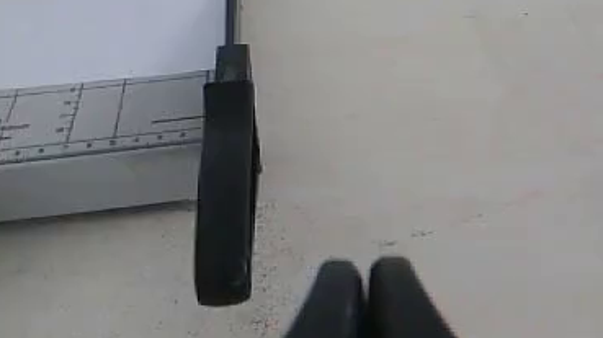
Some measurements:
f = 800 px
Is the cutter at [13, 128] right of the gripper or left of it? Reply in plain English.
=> Relative to the gripper, the cutter at [13, 128] is on the left.
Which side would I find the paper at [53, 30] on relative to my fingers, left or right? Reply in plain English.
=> Measured against the claw, the paper at [53, 30] lies left.
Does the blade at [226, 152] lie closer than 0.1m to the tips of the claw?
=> No
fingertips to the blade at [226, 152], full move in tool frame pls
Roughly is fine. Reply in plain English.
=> Using the gripper's own axes, the move from the fingertips to the blade at [226, 152] is 0.05m to the left, 0.05m down and 0.17m forward.
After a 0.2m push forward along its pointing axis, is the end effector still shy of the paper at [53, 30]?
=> Yes
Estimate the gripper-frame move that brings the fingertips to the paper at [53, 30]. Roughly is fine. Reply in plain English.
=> In the end effector's own frame, reaching the paper at [53, 30] takes a move of 0.16m to the left, 0.04m down and 0.31m forward.
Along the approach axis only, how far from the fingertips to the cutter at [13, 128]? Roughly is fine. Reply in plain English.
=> Only counting the approach direction, the cutter at [13, 128] is forward of the fingertip plane by 0.23m.
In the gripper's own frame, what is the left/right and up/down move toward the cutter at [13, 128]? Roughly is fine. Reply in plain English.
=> Aligning the claw with the cutter at [13, 128] in the gripper frame takes 0.15m to the left and 0.06m down.
